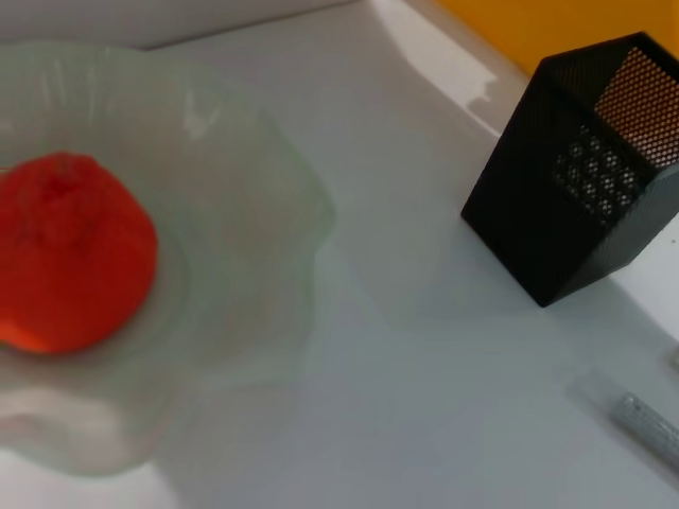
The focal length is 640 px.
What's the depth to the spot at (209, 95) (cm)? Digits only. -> 34.4
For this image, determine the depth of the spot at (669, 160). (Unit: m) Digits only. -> 0.321
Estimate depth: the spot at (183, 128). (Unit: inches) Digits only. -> 13.5
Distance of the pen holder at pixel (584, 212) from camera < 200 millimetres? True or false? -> False
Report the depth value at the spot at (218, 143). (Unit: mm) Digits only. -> 342
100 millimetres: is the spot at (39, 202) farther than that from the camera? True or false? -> True
